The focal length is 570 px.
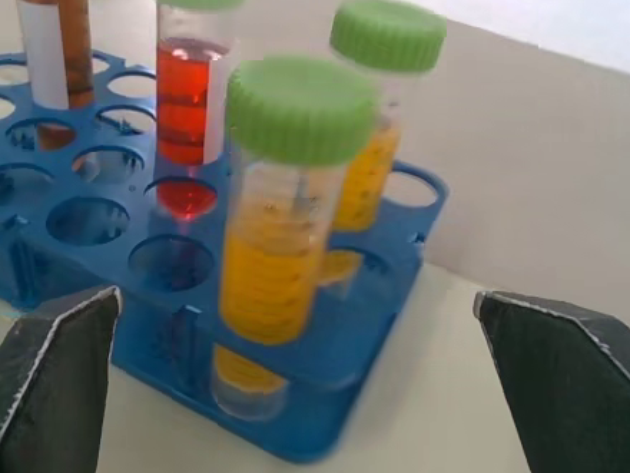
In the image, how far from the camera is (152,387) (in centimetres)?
19.6

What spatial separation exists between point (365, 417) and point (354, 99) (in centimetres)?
12.0

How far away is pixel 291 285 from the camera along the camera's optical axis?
0.150 m

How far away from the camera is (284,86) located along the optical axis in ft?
0.418

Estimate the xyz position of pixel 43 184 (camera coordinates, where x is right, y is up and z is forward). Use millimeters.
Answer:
(-102, 20, 205)

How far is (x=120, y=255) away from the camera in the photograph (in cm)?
17.6

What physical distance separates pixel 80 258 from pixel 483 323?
123 millimetres

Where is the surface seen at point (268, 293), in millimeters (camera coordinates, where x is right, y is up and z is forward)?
(-13, -15, 150)

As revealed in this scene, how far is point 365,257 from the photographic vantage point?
0.205 meters

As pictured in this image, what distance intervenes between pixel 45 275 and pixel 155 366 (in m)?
0.050

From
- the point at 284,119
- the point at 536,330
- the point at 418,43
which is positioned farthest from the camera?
the point at 418,43

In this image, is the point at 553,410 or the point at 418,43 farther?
the point at 418,43

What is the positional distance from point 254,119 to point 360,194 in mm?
83

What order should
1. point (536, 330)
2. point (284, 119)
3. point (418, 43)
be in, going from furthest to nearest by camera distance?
1. point (418, 43)
2. point (284, 119)
3. point (536, 330)

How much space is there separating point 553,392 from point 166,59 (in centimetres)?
16.4

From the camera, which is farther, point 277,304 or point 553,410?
point 277,304

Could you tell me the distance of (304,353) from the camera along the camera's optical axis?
0.160 m

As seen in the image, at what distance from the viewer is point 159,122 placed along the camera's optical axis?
0.213 metres

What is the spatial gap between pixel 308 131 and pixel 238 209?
3.1 centimetres

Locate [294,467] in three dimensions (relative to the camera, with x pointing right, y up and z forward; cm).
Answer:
(-0.7, -7.5, 18.3)

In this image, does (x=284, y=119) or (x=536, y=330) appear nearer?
(x=536, y=330)

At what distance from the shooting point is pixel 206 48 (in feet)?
0.633

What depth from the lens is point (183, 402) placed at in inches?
7.49
